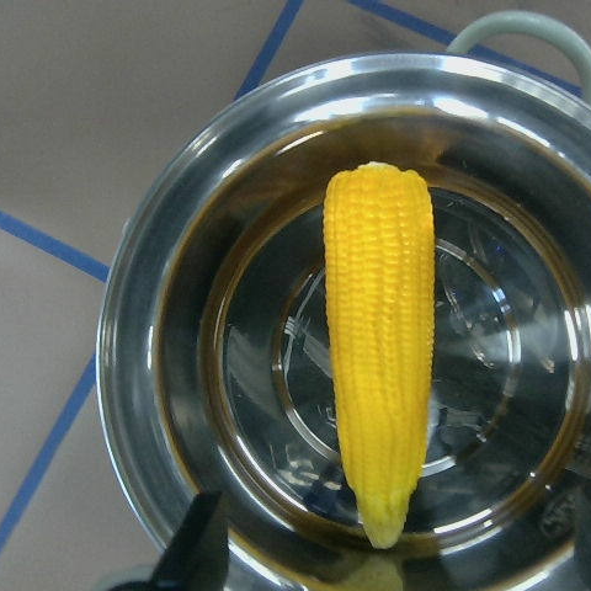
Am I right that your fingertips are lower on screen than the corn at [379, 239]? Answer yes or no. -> Yes.
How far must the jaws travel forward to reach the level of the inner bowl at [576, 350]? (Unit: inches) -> Estimated 4.7 in.
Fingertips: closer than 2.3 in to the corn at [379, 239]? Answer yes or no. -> no
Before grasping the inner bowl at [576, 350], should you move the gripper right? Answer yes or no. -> yes
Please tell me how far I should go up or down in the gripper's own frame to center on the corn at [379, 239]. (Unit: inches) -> It's 2.9 in up in the gripper's frame.
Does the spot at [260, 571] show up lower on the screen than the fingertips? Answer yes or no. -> Yes.
